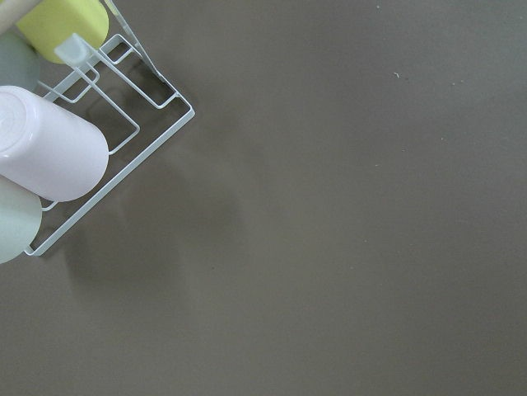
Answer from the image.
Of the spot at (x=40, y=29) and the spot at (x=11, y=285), the spot at (x=11, y=285) is lower.
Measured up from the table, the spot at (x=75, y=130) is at 12.5 centimetres.
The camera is 39.1 centimetres above the table.
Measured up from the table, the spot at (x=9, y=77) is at 10.3 centimetres.
